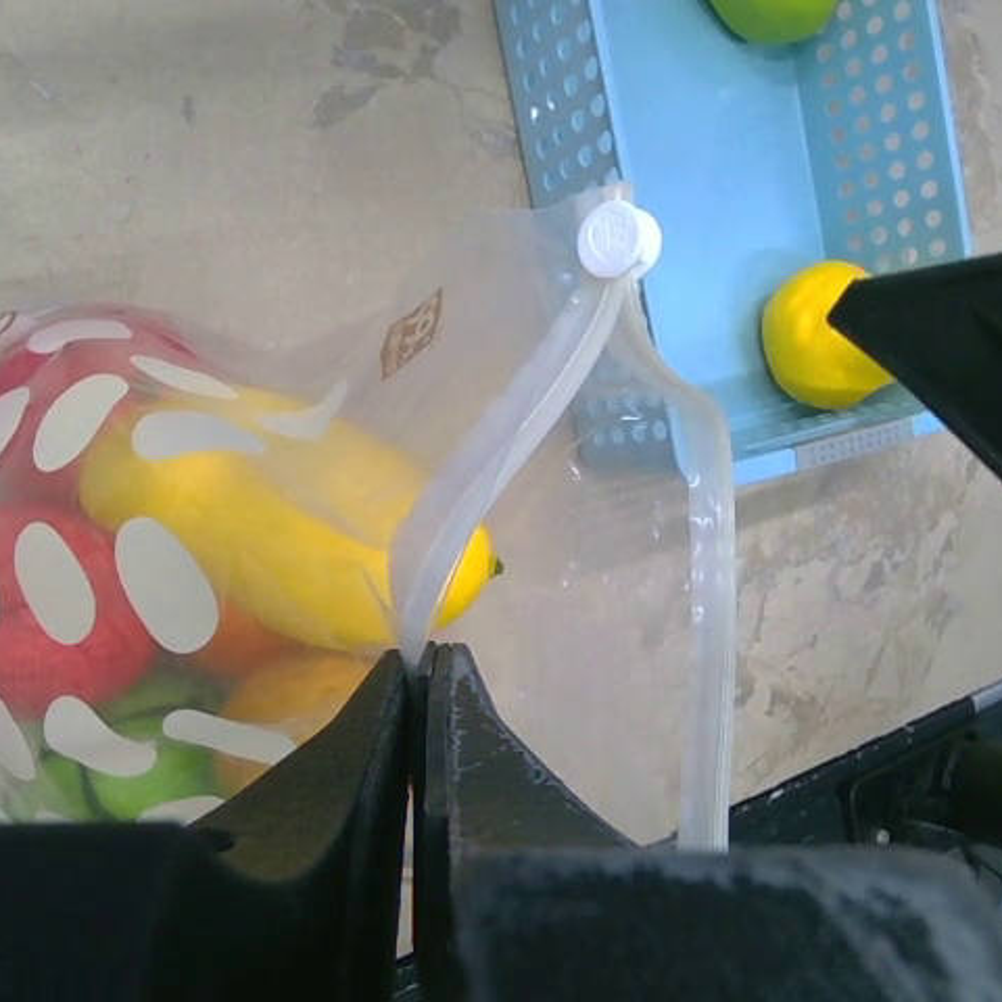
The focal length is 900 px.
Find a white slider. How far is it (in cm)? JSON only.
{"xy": [616, 234], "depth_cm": 18.0}
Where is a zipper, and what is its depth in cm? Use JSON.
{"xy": [518, 428], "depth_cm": 15.9}
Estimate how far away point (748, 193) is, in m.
0.489
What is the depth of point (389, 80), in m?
0.397
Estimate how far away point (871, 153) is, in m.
0.477
